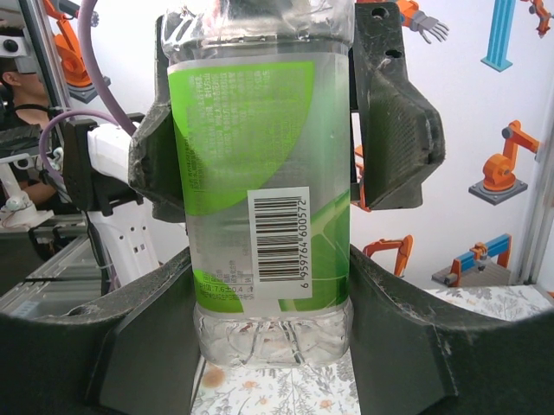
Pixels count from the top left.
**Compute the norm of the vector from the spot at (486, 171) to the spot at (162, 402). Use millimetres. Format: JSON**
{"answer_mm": 827}

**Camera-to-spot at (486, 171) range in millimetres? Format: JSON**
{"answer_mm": 743}

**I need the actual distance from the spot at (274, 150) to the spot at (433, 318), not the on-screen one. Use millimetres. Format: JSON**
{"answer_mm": 55}

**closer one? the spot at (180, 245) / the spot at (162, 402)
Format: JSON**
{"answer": "spot at (162, 402)"}

